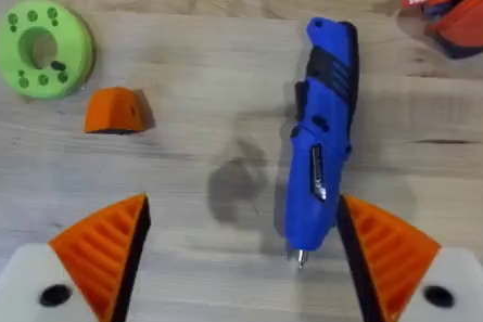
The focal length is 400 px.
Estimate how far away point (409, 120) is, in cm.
37.2
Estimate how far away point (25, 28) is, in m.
0.361
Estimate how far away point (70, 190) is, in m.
0.399
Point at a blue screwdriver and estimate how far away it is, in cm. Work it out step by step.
Position in the image: (328, 88)
Edge pixels: (312, 251), (332, 20)
Span in the image = sqrt((332 - 312)^2 + (251 - 20)^2) = 232 px
Real span ≈ 19.9 cm
Distance from the camera = focal length * real span / span in the image = 400 * 19.9 / 232 = 34.3 cm
